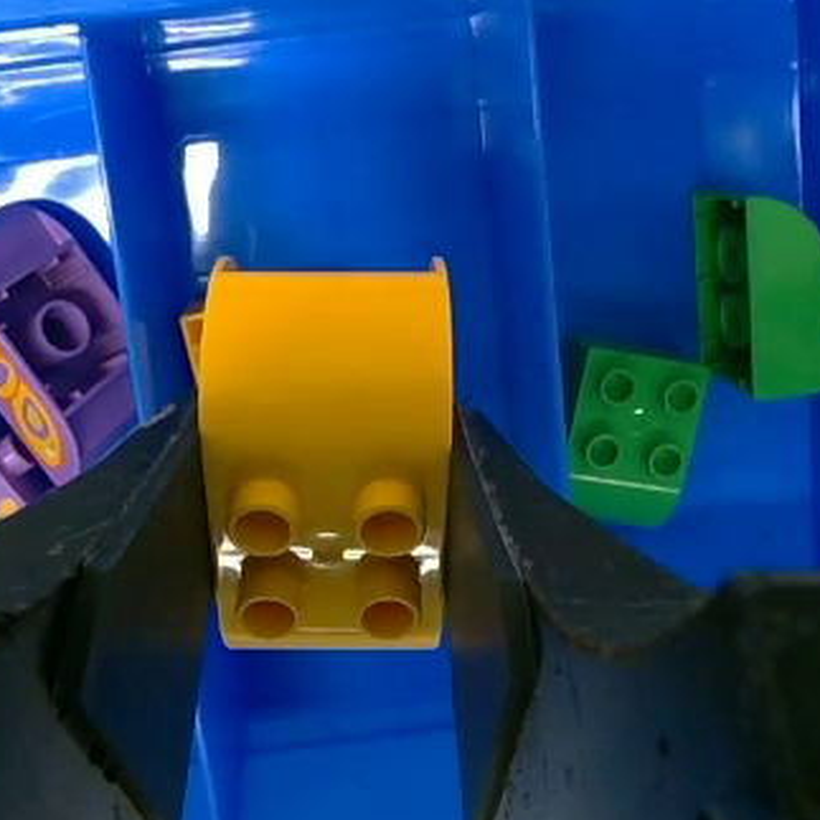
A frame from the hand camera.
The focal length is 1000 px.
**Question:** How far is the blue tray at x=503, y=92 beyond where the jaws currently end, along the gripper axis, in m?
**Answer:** 0.091 meters in the pointing direction.

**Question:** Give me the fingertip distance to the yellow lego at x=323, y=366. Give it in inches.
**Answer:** Distance is 1.0 inches.

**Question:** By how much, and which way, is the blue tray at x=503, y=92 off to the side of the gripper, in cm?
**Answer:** Should be 3.4 centimeters to the right.

